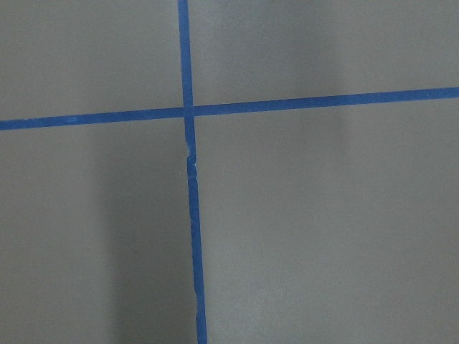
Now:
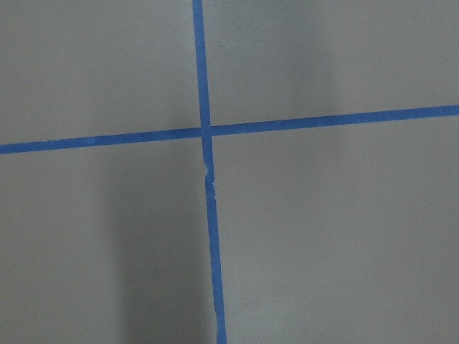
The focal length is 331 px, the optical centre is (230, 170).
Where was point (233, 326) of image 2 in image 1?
[213, 308]
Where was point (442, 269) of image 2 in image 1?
[425, 254]
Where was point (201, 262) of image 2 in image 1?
[182, 244]
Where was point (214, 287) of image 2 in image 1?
[195, 269]
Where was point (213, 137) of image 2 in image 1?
[195, 117]
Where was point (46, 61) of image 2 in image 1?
[28, 37]
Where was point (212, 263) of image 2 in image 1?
[193, 245]
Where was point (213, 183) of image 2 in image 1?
[195, 164]
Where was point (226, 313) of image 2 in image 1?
[206, 295]
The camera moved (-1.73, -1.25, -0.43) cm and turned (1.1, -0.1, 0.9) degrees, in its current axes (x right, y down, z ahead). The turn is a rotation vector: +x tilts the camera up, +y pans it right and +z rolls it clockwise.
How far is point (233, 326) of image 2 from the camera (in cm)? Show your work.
In image 1: (213, 308)
Lens distortion: small
Corrected for the turn = (213, 308) rotated by (-1.1, 0.1, -0.9) degrees = (216, 316)
Disparity in x = 216 - 233 = -17 px
Pixels from centre = 216 - 230 = -14 px
Depth = (focal length * move right - pixels from centre * move ahead) / disparity = (331 * (-1.73) - (-14) * (-0.43)) / (-17) = (-572.63 - 6.02) / (-17) = -578.65 / (-17) = 34.0 cm
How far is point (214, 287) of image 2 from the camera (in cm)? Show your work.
In image 1: (195, 269)
Lens distortion: small
Corrected for the turn = (195, 269) rotated by (-1.1, 0.1, -0.9) degrees = (197, 276)
Disparity in x = 197 - 214 = -17 px
Pixels from centre = 197 - 230 = -33 px
Depth = (focal length * move right - pixels from centre * move ahead) / disparity = (331 * (-1.73) - (-33) * (-0.43)) / (-17) = (-572.63 - 14.19) / (-17) = -586.82 / (-17) = 34.5 cm
